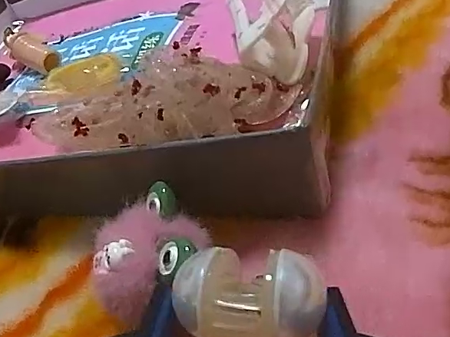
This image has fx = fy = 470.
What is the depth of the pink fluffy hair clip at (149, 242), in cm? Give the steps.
Physical span ≈ 3.6 cm
Endpoints: (98, 298), (178, 212)
Span in pixels = √((178 − 98)² + (298 − 212)²) = 117 px
Distance from the camera = focal length × physical span ÷ span in pixels = 470 × 3.6 ÷ 117 = 14.5 cm
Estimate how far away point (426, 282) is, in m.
0.132
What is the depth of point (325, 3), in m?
0.201
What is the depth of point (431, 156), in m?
0.165
